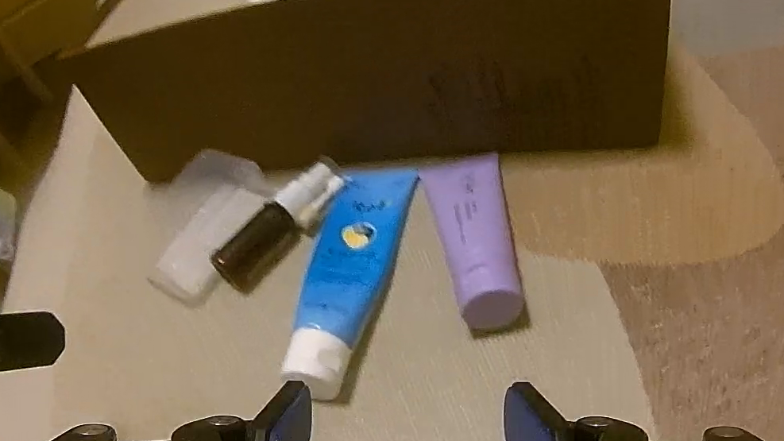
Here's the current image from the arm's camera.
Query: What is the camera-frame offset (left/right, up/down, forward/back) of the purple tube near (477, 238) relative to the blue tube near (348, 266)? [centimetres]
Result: 6.2 right, then 1.3 up, then 2.4 back
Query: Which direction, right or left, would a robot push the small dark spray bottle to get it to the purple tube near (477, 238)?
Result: right
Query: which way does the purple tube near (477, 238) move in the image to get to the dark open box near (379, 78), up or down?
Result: up
